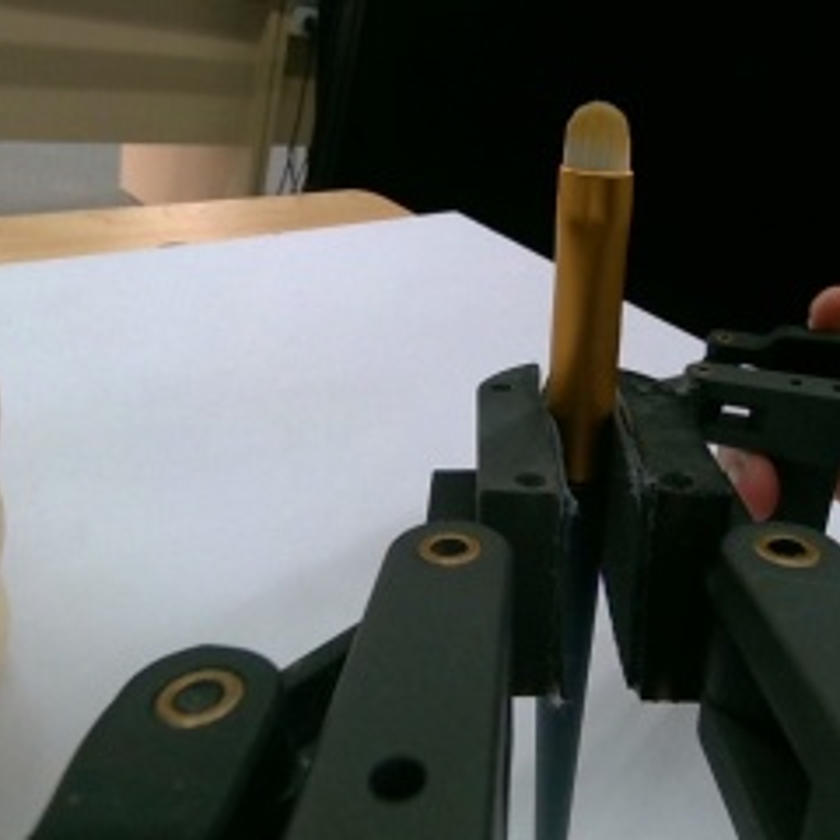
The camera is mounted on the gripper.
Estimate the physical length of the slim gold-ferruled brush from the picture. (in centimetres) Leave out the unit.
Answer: 4.6
